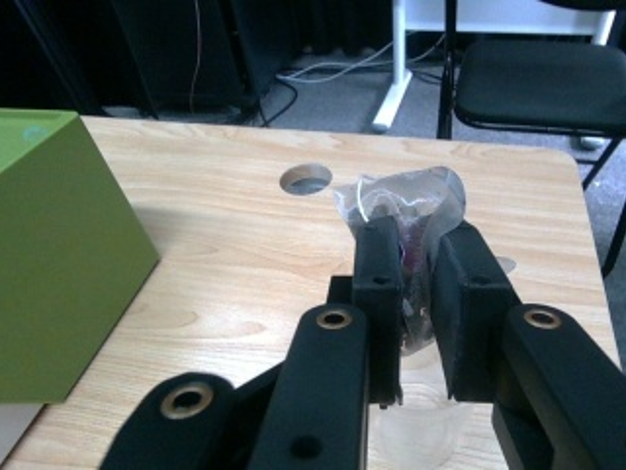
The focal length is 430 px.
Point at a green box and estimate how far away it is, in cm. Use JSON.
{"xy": [26, 257], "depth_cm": 22.4}
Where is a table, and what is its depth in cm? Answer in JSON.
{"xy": [253, 257], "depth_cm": 33.6}
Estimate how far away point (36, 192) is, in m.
0.228
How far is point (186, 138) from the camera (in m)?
0.476
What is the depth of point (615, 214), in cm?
122.5
